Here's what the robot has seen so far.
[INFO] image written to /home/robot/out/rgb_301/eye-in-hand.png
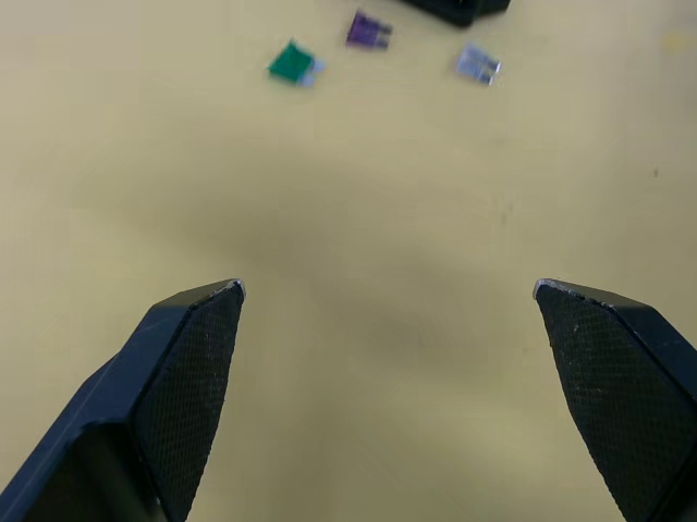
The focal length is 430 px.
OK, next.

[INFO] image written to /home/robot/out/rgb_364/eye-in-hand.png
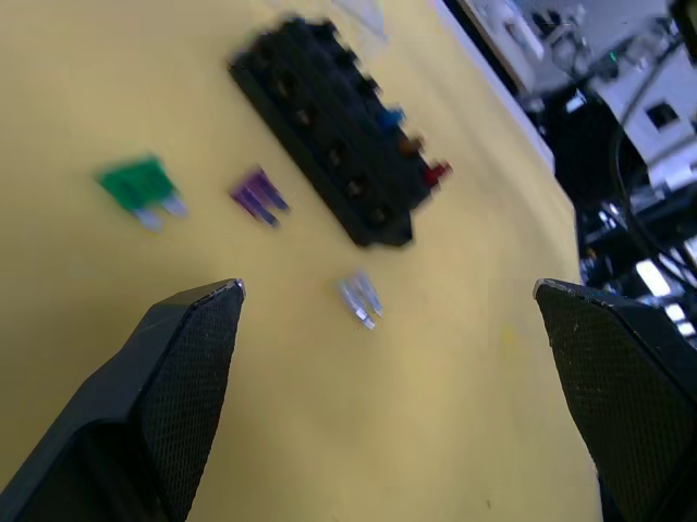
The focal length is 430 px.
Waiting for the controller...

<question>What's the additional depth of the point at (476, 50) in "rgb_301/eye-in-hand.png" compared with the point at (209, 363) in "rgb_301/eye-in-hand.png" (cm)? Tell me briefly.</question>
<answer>13.8 cm more distance.</answer>
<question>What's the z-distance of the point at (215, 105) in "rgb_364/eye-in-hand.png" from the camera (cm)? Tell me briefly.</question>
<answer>The depth is 16.5 cm.</answer>
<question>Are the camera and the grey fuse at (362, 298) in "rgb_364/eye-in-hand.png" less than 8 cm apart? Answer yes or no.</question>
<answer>no</answer>
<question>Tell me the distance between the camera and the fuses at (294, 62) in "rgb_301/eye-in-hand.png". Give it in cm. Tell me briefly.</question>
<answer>That's 20.5 cm.</answer>
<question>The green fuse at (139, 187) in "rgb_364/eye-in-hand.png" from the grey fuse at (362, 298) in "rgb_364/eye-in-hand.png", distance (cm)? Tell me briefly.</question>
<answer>I get 8.5 cm.</answer>
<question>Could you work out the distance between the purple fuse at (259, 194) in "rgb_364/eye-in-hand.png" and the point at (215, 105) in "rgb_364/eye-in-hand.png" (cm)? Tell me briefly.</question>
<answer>approx 4.4 cm</answer>
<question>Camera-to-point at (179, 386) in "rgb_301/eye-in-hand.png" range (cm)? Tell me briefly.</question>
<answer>Maybe 6.7 cm.</answer>
